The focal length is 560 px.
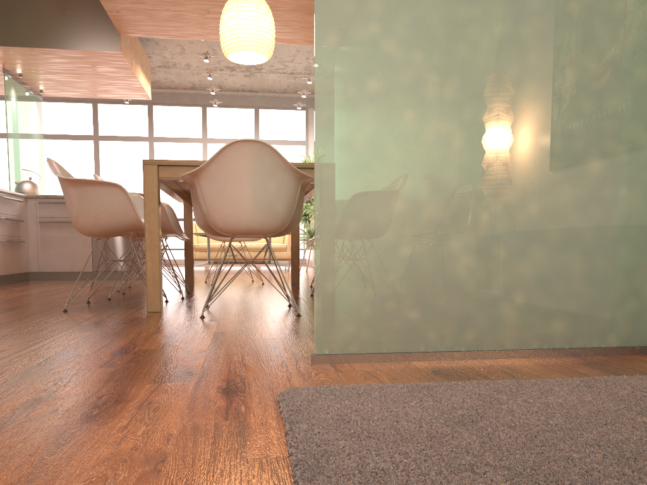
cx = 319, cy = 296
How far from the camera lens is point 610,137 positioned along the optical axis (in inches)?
68.5

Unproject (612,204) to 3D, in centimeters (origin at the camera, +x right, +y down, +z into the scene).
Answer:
(93, -29, 176)

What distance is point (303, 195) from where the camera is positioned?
124 inches

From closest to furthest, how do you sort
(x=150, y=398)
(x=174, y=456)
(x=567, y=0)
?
(x=174, y=456)
(x=150, y=398)
(x=567, y=0)

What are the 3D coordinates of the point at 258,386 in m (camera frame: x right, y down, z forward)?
(-0.15, 0.23, 1.40)

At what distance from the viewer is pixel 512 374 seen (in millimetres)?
1539

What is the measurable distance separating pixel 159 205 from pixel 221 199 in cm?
45

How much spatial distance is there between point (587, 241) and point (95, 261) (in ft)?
17.4

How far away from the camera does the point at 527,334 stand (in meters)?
1.76

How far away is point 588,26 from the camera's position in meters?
1.70

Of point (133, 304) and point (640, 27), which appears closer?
point (640, 27)

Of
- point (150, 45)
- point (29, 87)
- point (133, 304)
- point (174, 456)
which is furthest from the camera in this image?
point (150, 45)

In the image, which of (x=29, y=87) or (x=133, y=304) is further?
(x=29, y=87)

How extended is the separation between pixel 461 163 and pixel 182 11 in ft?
17.0

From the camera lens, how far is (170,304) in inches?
136

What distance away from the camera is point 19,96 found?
7.56 metres

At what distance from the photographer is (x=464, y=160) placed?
1.68 m

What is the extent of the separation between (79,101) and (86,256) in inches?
237

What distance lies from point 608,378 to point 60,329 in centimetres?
207

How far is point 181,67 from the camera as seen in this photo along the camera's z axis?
9444 mm

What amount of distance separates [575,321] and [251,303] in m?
2.12

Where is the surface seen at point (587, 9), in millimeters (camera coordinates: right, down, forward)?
(814, -872, 1694)

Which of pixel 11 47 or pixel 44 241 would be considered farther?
pixel 11 47
